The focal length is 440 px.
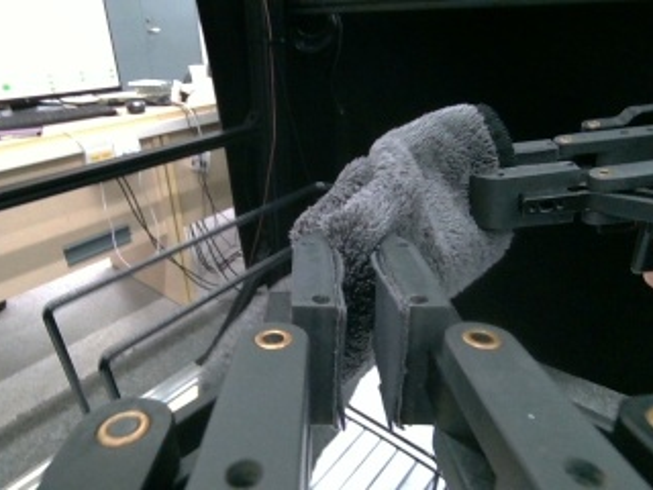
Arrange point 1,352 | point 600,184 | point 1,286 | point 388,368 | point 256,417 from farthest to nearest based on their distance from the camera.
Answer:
1. point 1,352
2. point 1,286
3. point 600,184
4. point 388,368
5. point 256,417

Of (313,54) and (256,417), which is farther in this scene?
(313,54)

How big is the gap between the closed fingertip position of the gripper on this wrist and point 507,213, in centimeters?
9.8

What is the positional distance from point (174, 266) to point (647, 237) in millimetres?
1622

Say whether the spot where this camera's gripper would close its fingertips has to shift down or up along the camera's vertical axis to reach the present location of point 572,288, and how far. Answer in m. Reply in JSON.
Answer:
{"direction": "down", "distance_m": 0.106}

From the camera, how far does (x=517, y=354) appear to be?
0.219ft

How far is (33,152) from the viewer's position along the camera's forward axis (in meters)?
1.11

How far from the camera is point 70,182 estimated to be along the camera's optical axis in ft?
3.02

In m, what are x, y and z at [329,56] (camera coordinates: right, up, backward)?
(0.008, 0.547, -1.283)

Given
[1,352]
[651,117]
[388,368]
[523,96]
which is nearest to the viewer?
[388,368]

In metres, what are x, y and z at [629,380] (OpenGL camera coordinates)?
(0.795, -0.357, -1.191)

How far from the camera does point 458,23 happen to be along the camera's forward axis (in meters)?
1.05

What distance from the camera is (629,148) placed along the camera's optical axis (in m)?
0.20

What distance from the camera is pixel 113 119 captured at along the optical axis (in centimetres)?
132.9

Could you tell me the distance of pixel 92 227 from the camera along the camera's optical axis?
1331 millimetres

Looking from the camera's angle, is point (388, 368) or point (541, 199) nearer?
point (388, 368)

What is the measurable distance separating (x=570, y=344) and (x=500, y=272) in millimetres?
268

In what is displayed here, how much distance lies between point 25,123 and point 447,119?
1427mm

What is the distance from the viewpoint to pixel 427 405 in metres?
0.08

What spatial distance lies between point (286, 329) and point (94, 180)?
1.04 meters

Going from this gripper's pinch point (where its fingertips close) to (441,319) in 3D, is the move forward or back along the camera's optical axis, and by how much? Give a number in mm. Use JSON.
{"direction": "back", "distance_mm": 38}

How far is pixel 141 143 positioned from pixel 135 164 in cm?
37.8

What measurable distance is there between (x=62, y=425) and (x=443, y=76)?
55.00 inches

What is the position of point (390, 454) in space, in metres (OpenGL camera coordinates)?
(0.060, -0.197, -0.419)

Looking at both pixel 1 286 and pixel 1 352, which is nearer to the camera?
pixel 1 286

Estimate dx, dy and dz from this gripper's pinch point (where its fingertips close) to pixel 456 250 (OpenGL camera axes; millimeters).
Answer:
(46, 6, -62)

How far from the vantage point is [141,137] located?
1348mm
